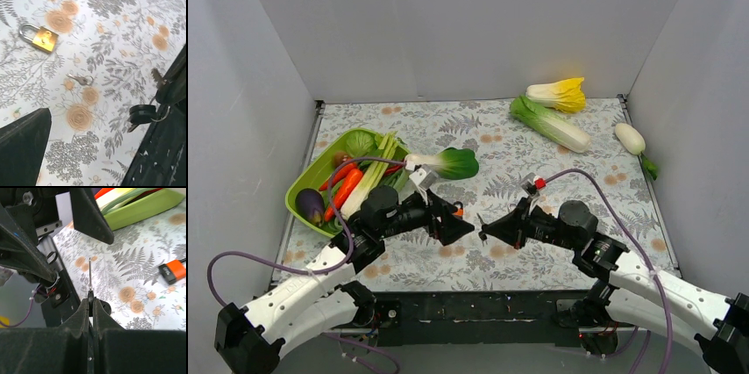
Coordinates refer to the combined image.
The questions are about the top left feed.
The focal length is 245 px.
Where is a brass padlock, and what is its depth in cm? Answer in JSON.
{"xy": [39, 37], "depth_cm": 37.8}
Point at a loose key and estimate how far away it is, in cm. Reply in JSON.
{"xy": [79, 80], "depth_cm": 39.3}
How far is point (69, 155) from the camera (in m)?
0.338
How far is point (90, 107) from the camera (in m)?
0.385
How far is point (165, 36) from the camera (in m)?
0.550
